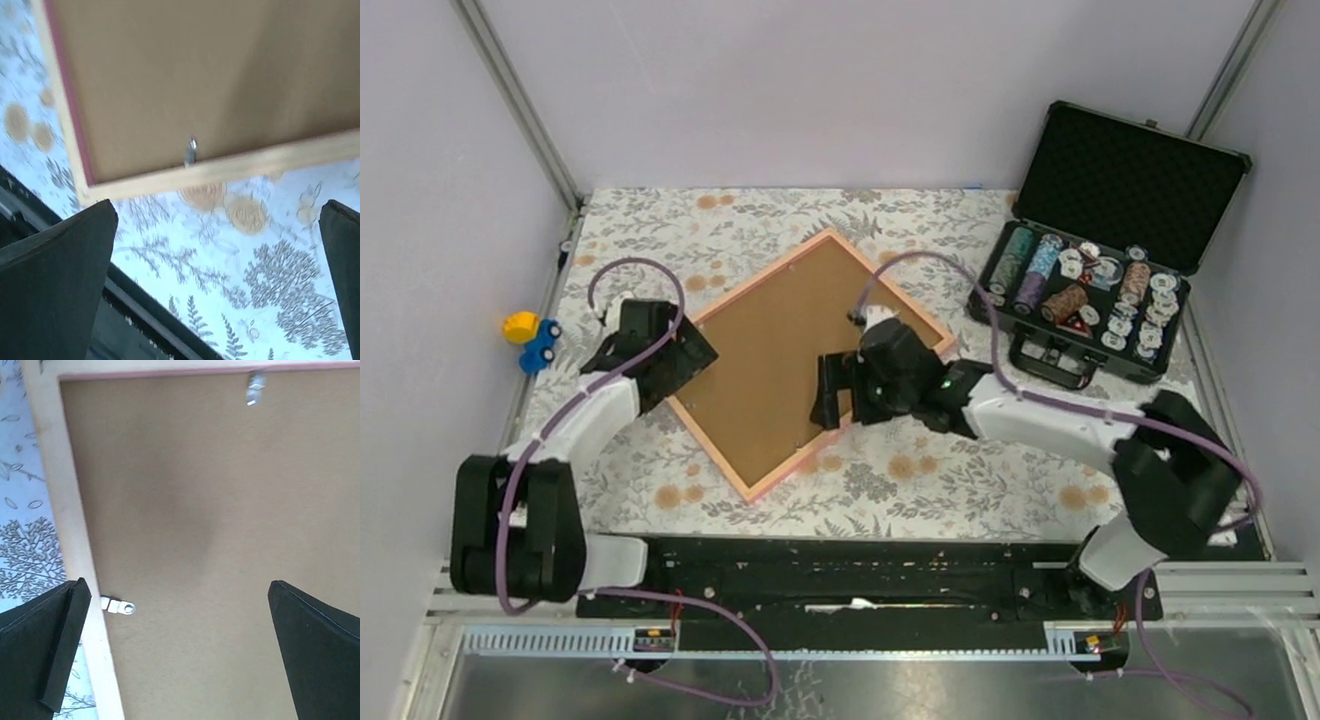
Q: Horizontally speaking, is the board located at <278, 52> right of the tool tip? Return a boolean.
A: true
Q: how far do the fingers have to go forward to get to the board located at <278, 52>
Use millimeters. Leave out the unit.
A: 118
